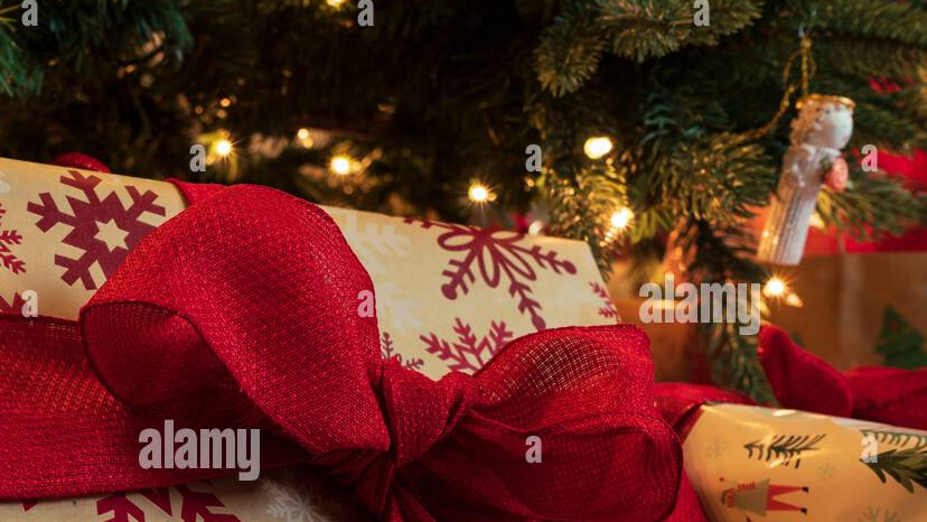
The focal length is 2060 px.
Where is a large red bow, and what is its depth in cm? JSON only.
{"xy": [311, 403], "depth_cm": 67.0}
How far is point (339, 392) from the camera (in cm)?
67.4
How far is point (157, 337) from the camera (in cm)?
65.1
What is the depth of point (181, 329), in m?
0.651
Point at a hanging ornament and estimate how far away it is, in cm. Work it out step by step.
Position in the image: (804, 161)
Edges: (783, 263), (810, 39)
Size in the image = sqrt((810 - 783)^2 + (263 - 39)^2) = 226 px
Real size ≈ 10.0 cm
Distance = focal length * real size / size in the image = 2060 * 10.0 / 226 = 91.2 cm
